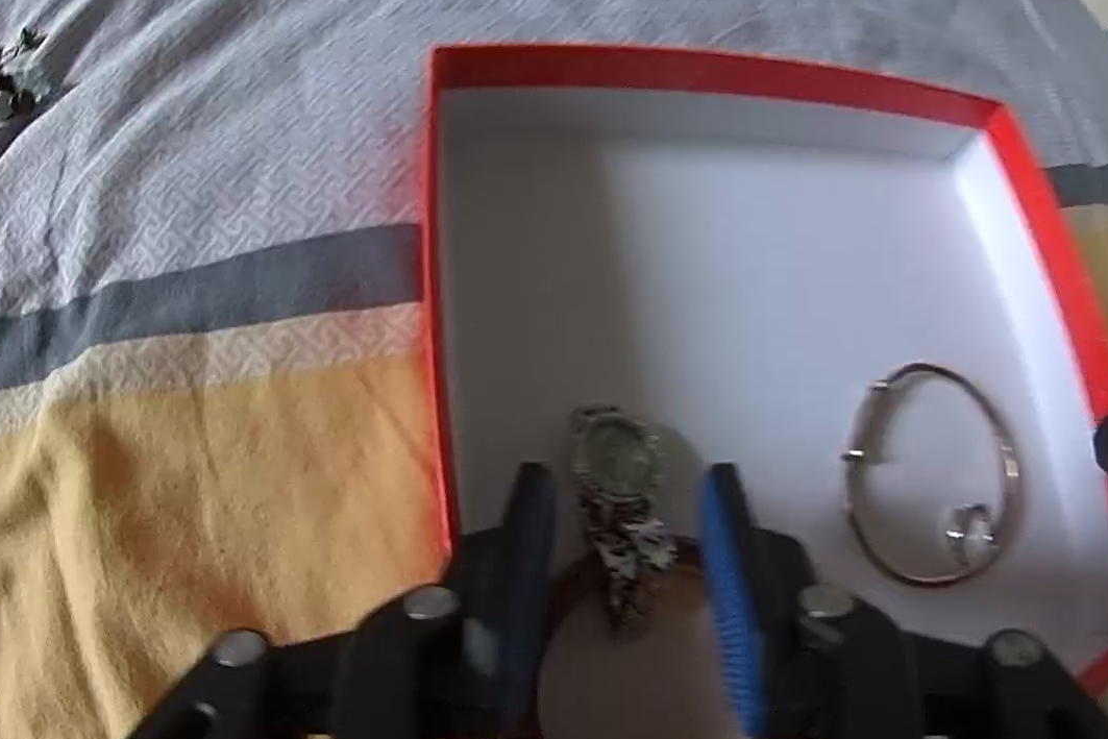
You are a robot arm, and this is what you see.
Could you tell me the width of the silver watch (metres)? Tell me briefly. 0.018m wide.
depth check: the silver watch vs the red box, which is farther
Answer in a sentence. I think the red box.
